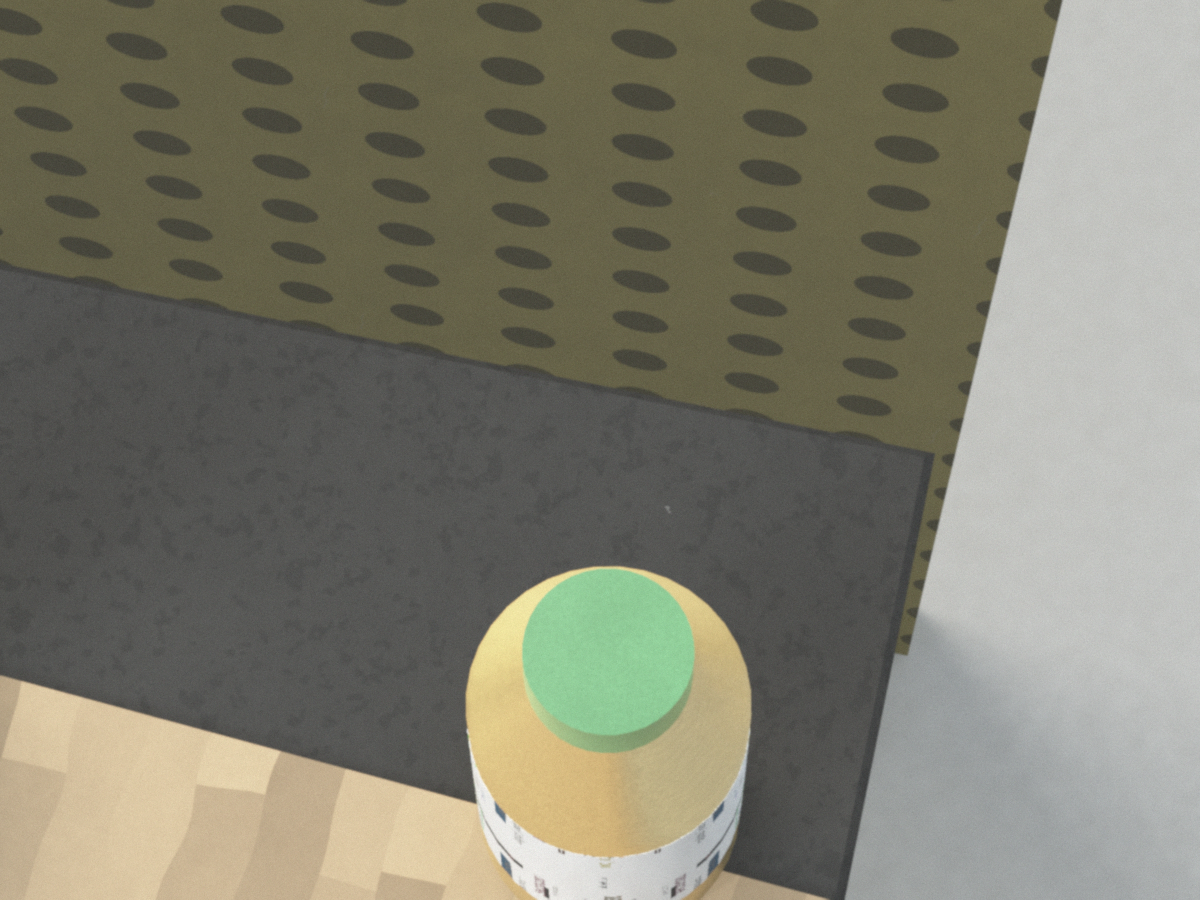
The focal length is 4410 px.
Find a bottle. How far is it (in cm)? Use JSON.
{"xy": [608, 739], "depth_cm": 76.4}
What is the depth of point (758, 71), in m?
1.217
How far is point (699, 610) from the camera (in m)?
0.799
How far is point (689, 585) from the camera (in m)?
0.893
